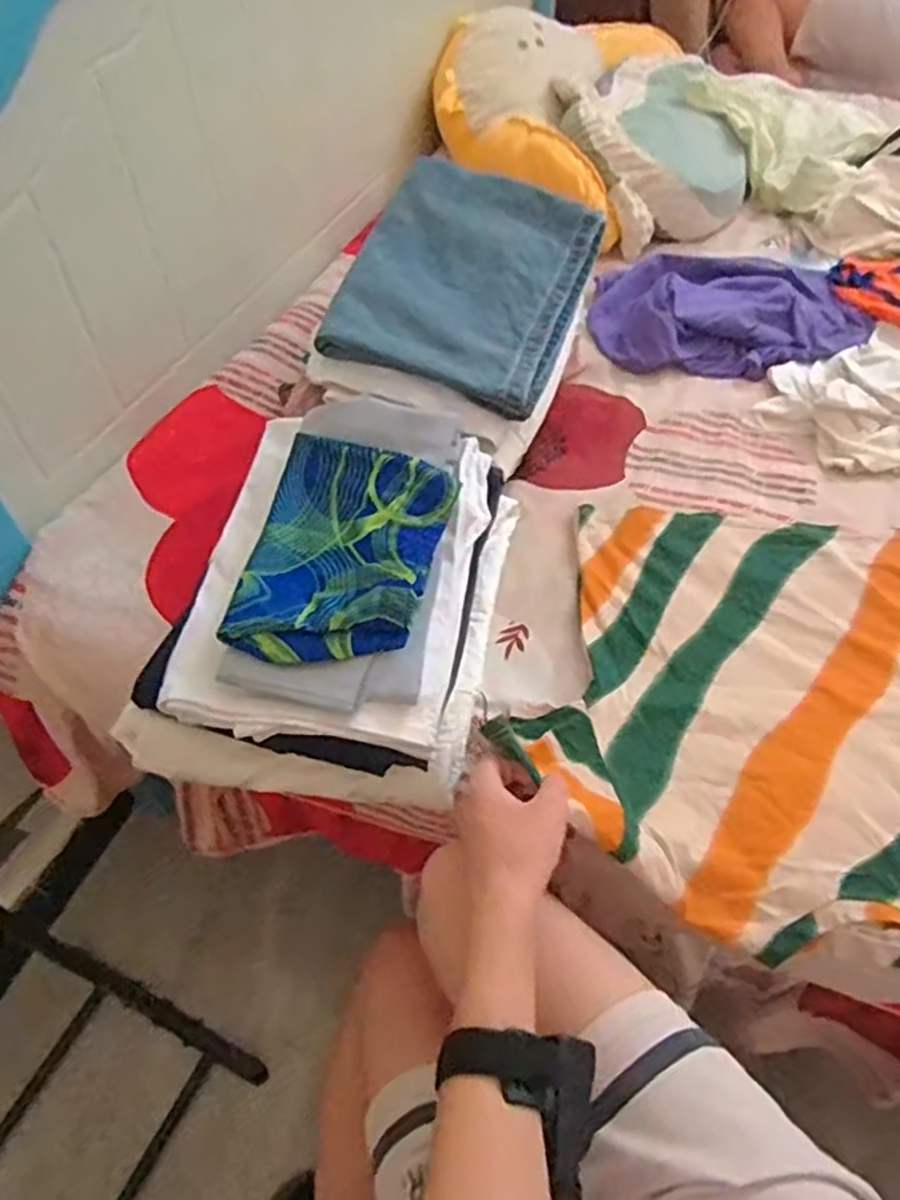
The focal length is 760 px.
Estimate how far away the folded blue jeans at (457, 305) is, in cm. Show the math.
Endpoints: (357, 254), (570, 325)
True size ≈ 25.7 cm
Size in pixels = √((570 - 357)² + (325 - 254)²) = 225 px
Distance from the camera = focal length × true size / size in pixels = 760 × 25.7 / 225 = 86.8 cm
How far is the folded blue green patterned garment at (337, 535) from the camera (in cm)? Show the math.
Endpoints: (368, 445), (289, 667)
True size ≈ 20.9 cm
Size in pixels = √((368 - 289)² + (667 - 445)²) = 236 px
Distance from the camera = focal length × true size / size in pixels = 760 × 20.9 / 236 = 67.3 cm
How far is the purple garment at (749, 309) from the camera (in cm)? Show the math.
Endpoints: (588, 311), (874, 326)
True size ≈ 41.5 cm
Size in pixels = √((874 - 588)² + (326 - 311)²) = 286 px
Distance from the camera = focal length × true size / size in pixels = 760 × 41.5 / 286 = 110.3 cm
